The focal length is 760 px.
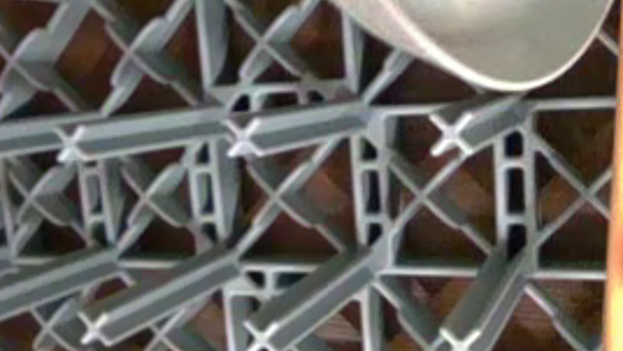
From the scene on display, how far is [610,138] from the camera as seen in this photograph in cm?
23.2

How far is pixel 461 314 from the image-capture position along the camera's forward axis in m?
0.188

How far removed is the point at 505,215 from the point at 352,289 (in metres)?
0.056

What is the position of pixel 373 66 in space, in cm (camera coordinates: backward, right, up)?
(-26.0, 2.2, 3.7)

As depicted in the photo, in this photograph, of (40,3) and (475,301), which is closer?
(475,301)

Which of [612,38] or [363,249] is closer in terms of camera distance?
[612,38]

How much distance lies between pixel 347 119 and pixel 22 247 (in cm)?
16.3

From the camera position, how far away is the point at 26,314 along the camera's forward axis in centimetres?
34.3

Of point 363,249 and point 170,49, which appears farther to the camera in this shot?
point 170,49

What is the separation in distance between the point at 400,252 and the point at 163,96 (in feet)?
0.355

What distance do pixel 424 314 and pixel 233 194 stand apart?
83mm

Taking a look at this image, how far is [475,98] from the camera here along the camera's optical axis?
0.745ft

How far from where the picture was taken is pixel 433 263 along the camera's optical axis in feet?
0.858

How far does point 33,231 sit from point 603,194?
0.229 metres

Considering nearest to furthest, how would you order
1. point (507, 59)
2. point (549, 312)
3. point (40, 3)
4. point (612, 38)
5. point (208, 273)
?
1. point (507, 59)
2. point (612, 38)
3. point (549, 312)
4. point (208, 273)
5. point (40, 3)

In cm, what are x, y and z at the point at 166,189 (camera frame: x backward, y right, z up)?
(-29.1, -5.3, -0.5)

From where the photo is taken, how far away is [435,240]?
26.4 cm

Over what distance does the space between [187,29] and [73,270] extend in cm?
9.8

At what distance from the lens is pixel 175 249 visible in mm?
306

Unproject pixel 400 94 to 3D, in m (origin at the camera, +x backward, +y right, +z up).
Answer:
(-0.258, 0.031, 0.028)

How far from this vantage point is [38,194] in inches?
12.34

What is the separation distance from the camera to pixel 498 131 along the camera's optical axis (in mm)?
223

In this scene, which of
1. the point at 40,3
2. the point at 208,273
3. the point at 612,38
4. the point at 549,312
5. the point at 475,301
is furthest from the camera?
the point at 40,3
